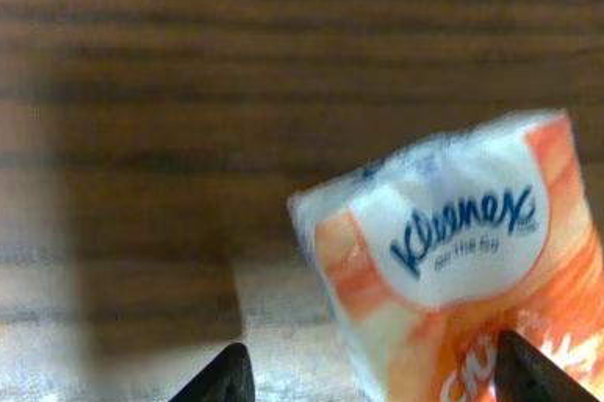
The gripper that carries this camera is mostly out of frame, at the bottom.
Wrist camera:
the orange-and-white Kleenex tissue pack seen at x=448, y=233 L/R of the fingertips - Right
